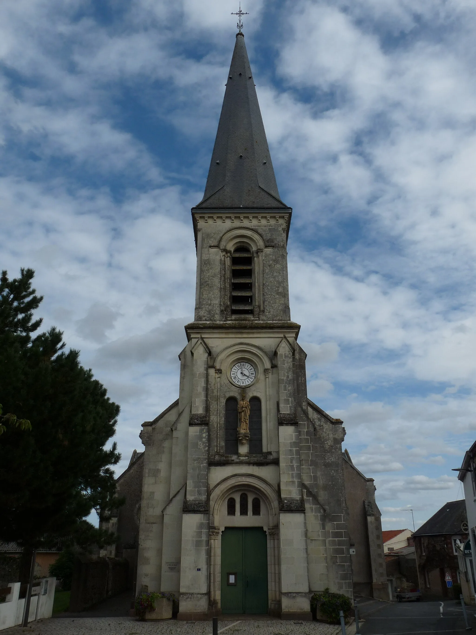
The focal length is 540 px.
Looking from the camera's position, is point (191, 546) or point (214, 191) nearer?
point (191, 546)

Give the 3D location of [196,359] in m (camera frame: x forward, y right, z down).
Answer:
(19.70, -1.53, 1.54)

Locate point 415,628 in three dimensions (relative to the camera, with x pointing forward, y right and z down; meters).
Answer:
(15.95, 5.29, 9.25)

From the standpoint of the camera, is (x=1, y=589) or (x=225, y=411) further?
(x=225, y=411)

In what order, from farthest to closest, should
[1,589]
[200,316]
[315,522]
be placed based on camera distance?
[200,316] → [315,522] → [1,589]

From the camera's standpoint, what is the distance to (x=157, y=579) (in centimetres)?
1778

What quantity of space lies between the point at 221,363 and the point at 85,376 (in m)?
5.73

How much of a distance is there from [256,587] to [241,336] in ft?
28.4

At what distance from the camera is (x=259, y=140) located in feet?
85.0

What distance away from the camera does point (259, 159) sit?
81.8ft

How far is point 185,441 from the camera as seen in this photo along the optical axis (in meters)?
19.2

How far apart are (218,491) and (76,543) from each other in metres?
4.79

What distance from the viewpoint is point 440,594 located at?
37312mm

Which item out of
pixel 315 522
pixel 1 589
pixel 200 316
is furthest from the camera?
pixel 200 316

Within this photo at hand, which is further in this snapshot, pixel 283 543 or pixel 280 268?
pixel 280 268

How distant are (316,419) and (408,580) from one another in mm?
30801

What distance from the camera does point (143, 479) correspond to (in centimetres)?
1969

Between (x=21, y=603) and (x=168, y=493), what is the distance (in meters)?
5.47

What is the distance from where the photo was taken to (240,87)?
90.8 ft

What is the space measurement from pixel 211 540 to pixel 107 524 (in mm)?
7509

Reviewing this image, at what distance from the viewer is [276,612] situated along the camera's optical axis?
1683 cm

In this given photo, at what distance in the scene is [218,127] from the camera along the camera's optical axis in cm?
2742

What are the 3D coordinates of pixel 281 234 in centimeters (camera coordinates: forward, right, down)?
(2259, 185, -351)
